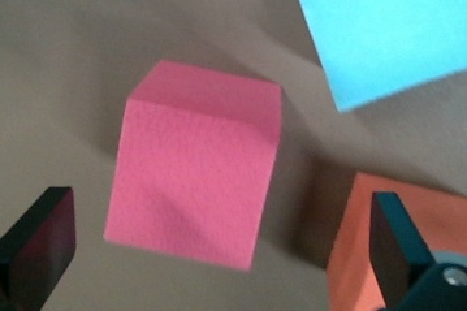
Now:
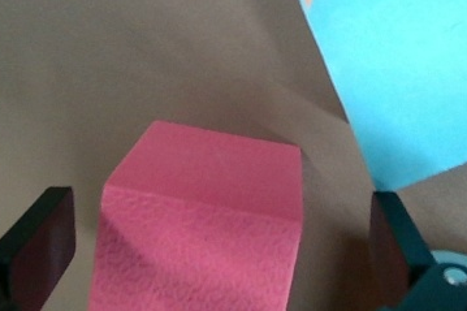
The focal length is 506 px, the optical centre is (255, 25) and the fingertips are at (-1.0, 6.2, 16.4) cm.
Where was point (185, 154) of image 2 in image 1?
[188, 84]
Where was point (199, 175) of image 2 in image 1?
[199, 95]
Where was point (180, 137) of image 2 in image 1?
[182, 72]
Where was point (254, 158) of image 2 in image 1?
[242, 88]
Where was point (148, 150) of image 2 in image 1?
[158, 80]
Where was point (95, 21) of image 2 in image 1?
out of view
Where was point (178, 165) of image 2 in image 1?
[183, 88]
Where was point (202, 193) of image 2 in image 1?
[202, 105]
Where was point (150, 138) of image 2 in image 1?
[158, 72]
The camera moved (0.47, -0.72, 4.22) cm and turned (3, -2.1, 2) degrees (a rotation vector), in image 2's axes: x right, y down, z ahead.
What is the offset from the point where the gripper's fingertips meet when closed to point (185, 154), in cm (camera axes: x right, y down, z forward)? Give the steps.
Match in image 1: (188, 84)
Lens distortion: small
Corrected for the turn = (188, 84) rotated by (-3, 2.1, -2) degrees = (209, 113)
Shift in y = 113 − 154 = -41 px
Pixels from centre = 113 − 25 = 88 px
Depth = (focal length × move down − pixels from centre × move ahead) ÷ shift = (506 × (-0.72) − 88 × 4.22) ÷ (-41) = (-364.32 − 371.36) ÷ (-41) = -735.68 ÷ (-41) = 17.9 cm
Right of the camera = (x − centre x) × depth ÷ focal length = (185 − 255) × 17.9 ÷ 506 = -2.5 cm
Down from the camera = (y − centre y) × depth ÷ focal length = (154 − 25) × 17.9 ÷ 506 = 4.6 cm
From the fingertips = (right, down, depth) − fingertips = (-2.5, 4.6, 17.9) − (-1.0, 6.2, 16.4) = (-1.5, -1.6, 1.5) cm
Between the fingers? no
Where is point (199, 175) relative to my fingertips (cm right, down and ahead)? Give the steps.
Match in image 1: (199, 95)
Lens distortion: small
Corrected for the turn = (199, 95) rotated by (-3, 2.1, -2) degrees = (220, 124)
Shift in y = 124 − 175 = -51 px
Pixels from centre = 124 − 25 = 99 px
Depth = (focal length × move down − pixels from centre × move ahead) ÷ shift = (506 × (-0.72) − 99 × 4.22) ÷ (-51) = (-364.32 − 417.78) ÷ (-51) = -782.1 ÷ (-51) = 15.3 cm
Right of the camera = (x − centre x) × depth ÷ focal length = (199 − 255) × 15.3 ÷ 506 = -1.7 cm
Down from the camera = (y − centre y) × depth ÷ focal length = (175 − 25) × 15.3 ÷ 506 = 4.5 cm
From the fingertips = (right, down, depth) − fingertips = (-1.7, 4.5, 15.3) − (-1.0, 6.2, 16.4) = (-0.7, -1.7, -1.1) cm
Between the fingers? maybe
